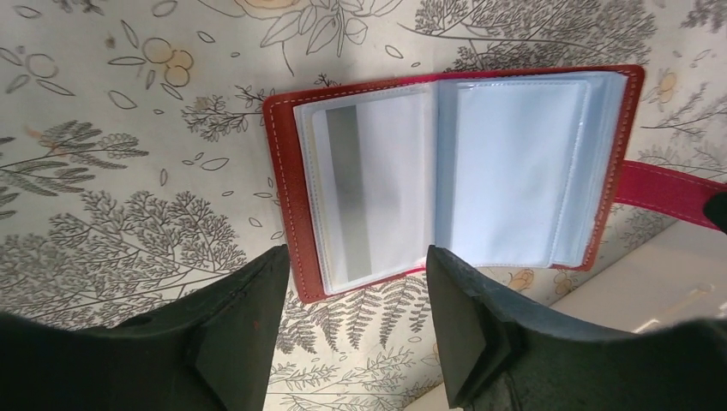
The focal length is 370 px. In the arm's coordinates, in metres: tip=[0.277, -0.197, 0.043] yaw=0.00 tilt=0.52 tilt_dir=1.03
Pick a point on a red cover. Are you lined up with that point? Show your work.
Red cover: pixel (284, 141)
Where the gripper would land: (345, 228)
Error right in the image ~ -0.025 m
Error up in the image ~ 0.042 m
Image right, in the arm's axes = (cos(yaw), sin(yaw)) = (cos(0.00), sin(0.00)) = (1.000, 0.000)
Image up, in the arm's axes = (-sin(yaw), cos(yaw)) = (0.000, 1.000)
Move = error right * image right + error up * image up = -0.025 * (1.000, 0.000) + 0.042 * (0.000, 1.000) = (-0.025, 0.042) m
Goal = tip + move = (0.277, -0.197) + (-0.025, 0.042) = (0.252, -0.155) m
Distance to move = sqrt((-0.025)**2 + 0.042**2) = 0.049 m
Lined up (within 0.02 m)? 0.049 >= 0.02, so no
